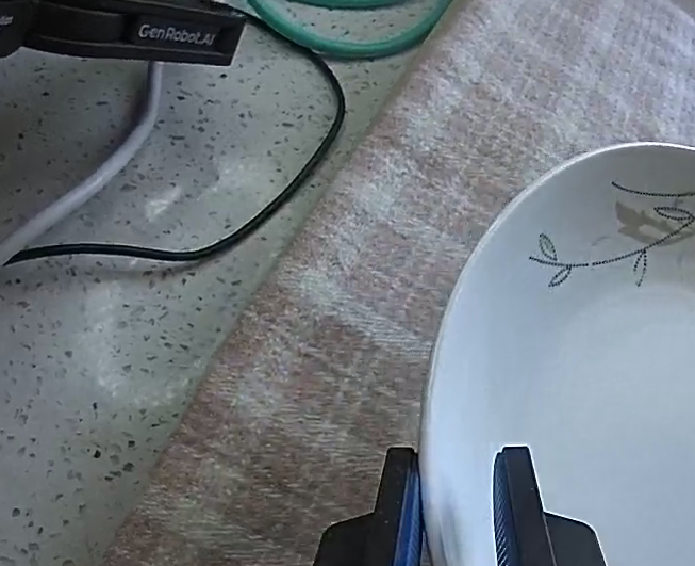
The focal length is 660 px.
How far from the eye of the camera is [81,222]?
223 mm

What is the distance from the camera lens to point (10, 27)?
0.479 feet

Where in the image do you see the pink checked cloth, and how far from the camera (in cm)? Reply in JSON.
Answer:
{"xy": [579, 69], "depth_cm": 27.7}

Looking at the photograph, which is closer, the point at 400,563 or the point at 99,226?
the point at 400,563

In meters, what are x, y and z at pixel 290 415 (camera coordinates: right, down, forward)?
(-0.017, 0.037, 0.184)

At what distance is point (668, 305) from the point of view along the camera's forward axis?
174 mm

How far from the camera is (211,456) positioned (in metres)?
0.172

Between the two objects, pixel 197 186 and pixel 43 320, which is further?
pixel 197 186

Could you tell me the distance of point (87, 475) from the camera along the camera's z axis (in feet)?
0.621

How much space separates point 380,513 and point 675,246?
0.424 feet

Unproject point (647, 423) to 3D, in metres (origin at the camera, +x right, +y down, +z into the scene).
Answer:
(0.079, 0.038, 0.158)

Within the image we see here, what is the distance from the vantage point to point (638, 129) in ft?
0.891

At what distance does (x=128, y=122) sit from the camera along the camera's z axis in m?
0.245

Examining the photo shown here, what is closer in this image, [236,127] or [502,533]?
[502,533]

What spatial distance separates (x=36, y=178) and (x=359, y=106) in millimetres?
137

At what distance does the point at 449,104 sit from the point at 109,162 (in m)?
0.128

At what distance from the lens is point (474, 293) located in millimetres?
133

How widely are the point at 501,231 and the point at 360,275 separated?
0.244 feet
